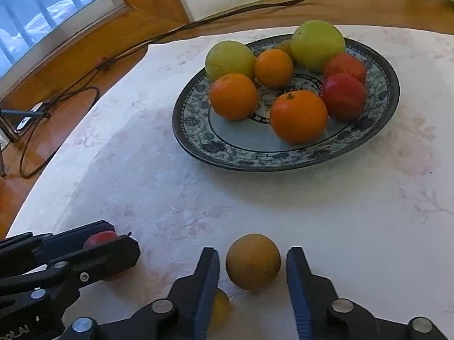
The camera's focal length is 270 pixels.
Question: Which direction, right or left, would a robot push the red apple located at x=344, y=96 to get it to the brownish-yellow round fruit located at x=252, y=262?
A. left B. right
Answer: A

Question: Which is it for the patterned plate located at x=240, y=146 to reach the brownish-yellow round fruit located at x=252, y=262: farther from the camera, or closer to it?
A. farther B. closer
Answer: B

Question: if the fingers only open to 0.012 m, is the brownish-yellow round fruit located at x=252, y=262 too wide for them?
A. Yes B. No
Answer: A

Question: Using the wrist camera's axes, express the position of the patterned plate located at x=240, y=146 relative to the red apple located at x=344, y=96 as left/right, up/down and forward/back distances.
A. 0.064 m right, 0.027 m down and 0.029 m forward B. 0.064 m right, 0.027 m up and 0.029 m forward C. 0.064 m left, 0.027 m down and 0.029 m forward D. 0.064 m left, 0.027 m up and 0.029 m forward
Answer: C

Question: To land on the brownish-yellow round fruit located at x=252, y=262, should the red apple move up or down on screen?
A. up B. down
Answer: B

